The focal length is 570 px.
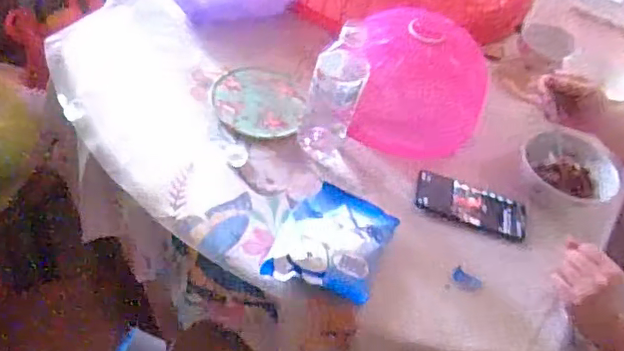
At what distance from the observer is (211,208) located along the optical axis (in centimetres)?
75.7

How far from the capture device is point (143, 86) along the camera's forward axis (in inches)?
36.91

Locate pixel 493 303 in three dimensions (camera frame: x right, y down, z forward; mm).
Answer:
(223, 164, 765)

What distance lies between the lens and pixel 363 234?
0.742 meters

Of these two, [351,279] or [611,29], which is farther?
[611,29]

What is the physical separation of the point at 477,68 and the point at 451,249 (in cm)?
29.4

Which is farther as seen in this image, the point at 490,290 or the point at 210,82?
the point at 210,82

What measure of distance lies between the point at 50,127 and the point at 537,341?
85.7 cm

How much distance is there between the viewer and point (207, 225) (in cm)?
73.7

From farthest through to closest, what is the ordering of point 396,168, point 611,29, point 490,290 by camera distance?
point 611,29 > point 396,168 > point 490,290

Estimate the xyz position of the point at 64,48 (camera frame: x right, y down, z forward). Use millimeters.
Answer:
(-418, -216, 911)

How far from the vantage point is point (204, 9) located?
96.3cm

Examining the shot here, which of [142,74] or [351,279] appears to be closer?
[351,279]

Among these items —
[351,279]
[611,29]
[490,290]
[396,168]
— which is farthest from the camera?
[611,29]

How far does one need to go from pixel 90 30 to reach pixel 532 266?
77.9 cm

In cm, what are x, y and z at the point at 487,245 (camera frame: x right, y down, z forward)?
(23.0, 9.7, 82.0)

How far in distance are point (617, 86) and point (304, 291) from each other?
0.694 m

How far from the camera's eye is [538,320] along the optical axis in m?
0.758

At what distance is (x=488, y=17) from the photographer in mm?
1129

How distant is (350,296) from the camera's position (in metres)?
0.687

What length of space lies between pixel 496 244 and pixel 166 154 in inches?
18.92

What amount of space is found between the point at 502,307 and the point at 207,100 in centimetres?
50.3

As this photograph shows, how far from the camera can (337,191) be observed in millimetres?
788
